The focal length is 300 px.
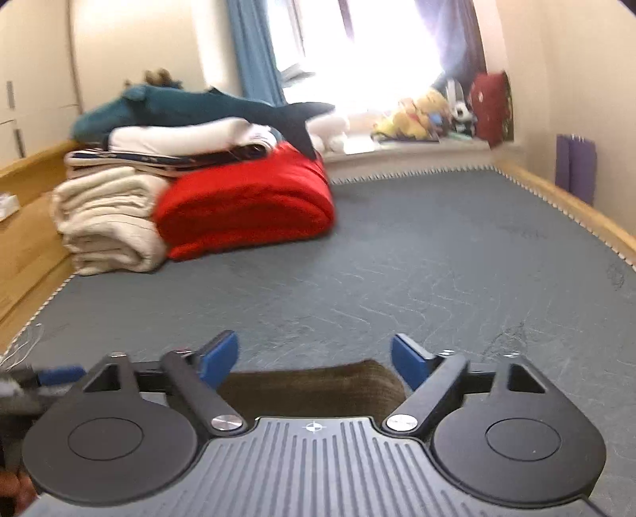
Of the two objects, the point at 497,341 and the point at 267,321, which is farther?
the point at 267,321

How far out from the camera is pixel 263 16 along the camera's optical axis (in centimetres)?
135.6

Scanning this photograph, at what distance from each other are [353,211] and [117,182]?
865 mm

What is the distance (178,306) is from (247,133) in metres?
0.605

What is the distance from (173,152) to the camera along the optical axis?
0.880m

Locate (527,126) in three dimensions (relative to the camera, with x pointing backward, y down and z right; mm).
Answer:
(-1115, -725, 1062)

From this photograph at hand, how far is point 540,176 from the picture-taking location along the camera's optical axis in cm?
121.2

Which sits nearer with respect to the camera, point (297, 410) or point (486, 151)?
point (297, 410)

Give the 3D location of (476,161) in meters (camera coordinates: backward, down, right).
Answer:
(-1.261, -0.530, 0.783)

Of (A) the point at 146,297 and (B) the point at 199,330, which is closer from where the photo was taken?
(B) the point at 199,330

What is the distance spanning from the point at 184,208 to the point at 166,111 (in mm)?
431

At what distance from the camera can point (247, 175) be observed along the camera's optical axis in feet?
2.762

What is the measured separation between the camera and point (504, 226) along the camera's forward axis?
0.766 meters

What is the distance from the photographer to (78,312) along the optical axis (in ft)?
2.582

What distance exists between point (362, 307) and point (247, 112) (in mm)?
771

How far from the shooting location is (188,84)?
110.8 cm

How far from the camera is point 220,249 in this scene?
3.173 ft
